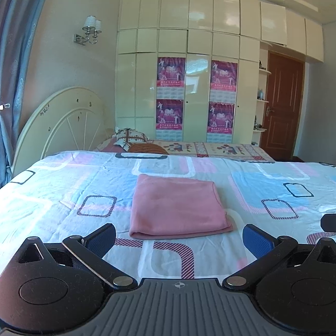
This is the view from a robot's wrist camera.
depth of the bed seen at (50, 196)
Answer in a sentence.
The distance from the camera to the bed seen at (50, 196) is 56.0 cm.
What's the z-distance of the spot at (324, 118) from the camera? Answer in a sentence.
The spot at (324, 118) lies at roughly 243.5 cm from the camera.
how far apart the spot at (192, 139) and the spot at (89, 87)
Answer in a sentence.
The Euclidean distance from the spot at (192, 139) to the spot at (89, 87) measures 165.9 cm.
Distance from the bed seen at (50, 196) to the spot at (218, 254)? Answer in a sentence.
Going straight from the spot at (218, 254) to the bed seen at (50, 196) covers 54.4 cm.
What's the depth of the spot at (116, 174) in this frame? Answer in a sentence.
In camera coordinates, the spot at (116, 174) has a depth of 73.4 cm.
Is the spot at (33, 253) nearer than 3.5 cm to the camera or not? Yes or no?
No
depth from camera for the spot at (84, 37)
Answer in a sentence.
The spot at (84, 37) lies at roughly 139.1 cm from the camera.
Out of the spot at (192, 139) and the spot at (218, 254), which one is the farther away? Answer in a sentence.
Between the spot at (192, 139) and the spot at (218, 254), the more distant from the lens is the spot at (192, 139).
